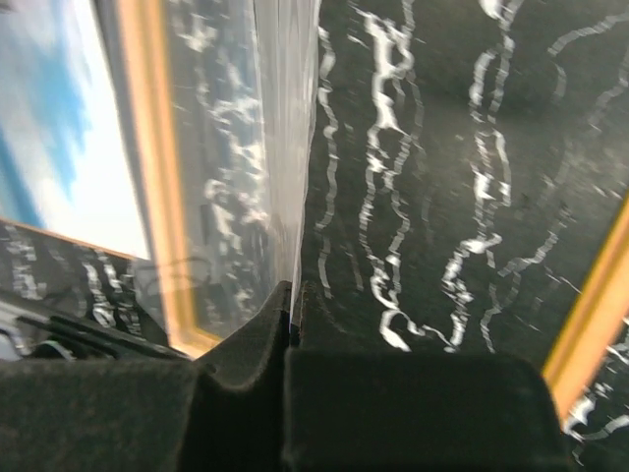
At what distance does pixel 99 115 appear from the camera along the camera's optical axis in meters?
0.348

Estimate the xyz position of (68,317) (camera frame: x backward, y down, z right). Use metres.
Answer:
(-0.542, 0.104, -0.315)

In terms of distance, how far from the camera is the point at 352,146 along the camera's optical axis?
271 mm

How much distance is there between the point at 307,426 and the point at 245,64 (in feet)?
0.919

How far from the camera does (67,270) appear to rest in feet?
1.606

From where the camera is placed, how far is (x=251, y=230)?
340 millimetres

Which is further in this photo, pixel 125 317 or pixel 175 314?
pixel 125 317

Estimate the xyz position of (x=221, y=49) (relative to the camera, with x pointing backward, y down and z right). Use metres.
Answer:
(-0.279, -0.122, -0.061)

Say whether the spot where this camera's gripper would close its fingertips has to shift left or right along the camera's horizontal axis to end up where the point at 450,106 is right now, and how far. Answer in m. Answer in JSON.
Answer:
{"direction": "right", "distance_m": 0.082}

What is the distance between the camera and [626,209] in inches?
8.71

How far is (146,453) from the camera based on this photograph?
0.029m

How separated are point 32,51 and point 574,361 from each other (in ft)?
1.532

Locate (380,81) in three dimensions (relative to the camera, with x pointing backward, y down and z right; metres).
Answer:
(-0.246, -0.089, 0.038)

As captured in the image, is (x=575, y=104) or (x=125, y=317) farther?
(x=125, y=317)

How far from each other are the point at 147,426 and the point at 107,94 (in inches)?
14.28

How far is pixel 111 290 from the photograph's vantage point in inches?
18.41

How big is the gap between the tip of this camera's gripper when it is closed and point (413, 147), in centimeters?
14.4

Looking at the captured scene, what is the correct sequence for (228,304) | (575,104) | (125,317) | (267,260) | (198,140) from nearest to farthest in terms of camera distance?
(575,104) → (198,140) → (267,260) → (228,304) → (125,317)

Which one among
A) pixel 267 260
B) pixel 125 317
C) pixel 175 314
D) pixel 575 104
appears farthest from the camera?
pixel 125 317

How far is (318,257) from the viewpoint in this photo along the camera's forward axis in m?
0.323

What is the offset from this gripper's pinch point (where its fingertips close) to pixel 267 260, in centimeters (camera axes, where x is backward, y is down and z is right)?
(-19.7, 0.0, -3.1)

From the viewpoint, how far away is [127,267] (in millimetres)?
434

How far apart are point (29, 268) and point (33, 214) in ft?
0.349

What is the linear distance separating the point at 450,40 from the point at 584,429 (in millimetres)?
273

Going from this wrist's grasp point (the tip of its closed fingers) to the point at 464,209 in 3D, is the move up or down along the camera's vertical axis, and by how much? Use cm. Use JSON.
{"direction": "up", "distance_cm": 3.5}

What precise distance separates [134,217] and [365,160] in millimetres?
230

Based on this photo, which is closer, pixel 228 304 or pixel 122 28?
pixel 122 28
